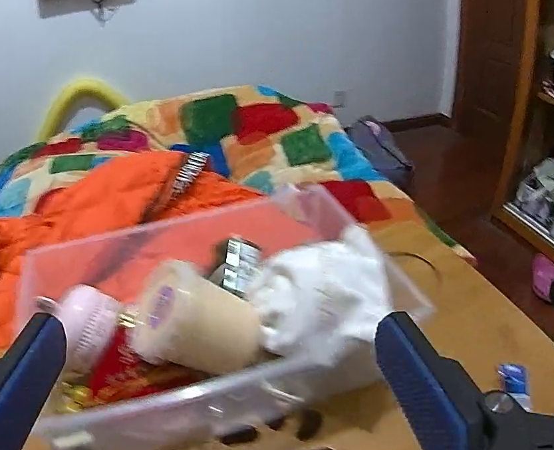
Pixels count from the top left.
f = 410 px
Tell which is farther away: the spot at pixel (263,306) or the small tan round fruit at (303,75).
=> Small tan round fruit not found
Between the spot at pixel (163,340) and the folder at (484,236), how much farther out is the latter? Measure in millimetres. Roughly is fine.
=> No folder visible
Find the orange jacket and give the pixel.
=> (88,213)
